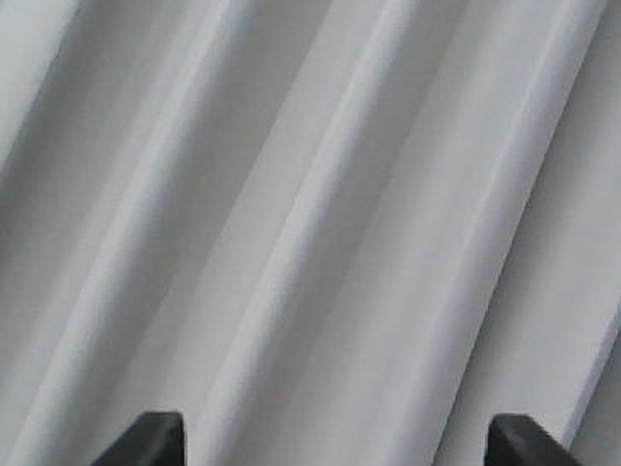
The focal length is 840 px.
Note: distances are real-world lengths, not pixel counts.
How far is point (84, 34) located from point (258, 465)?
373mm

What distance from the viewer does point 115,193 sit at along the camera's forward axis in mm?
682

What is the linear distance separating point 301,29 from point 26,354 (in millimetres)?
348

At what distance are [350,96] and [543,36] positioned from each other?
169 mm

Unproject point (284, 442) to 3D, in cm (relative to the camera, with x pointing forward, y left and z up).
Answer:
(69.8, 2.2, -17.6)

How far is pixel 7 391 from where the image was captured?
682 mm

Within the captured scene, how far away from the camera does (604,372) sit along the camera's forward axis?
0.743 m

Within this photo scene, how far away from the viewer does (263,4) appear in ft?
2.245

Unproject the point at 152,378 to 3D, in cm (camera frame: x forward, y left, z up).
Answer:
(69.6, 13.0, -12.1)

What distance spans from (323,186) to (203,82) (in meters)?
0.122

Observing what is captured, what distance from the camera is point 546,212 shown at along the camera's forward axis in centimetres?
72.2

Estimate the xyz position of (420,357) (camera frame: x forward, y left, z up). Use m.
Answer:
(0.670, -0.089, -0.101)

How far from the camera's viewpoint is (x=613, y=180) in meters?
0.710

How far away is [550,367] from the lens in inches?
27.40

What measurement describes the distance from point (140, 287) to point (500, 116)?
1.065ft

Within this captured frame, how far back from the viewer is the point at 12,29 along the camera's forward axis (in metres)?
0.662

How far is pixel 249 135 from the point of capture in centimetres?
71.0

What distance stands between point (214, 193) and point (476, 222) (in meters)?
0.218
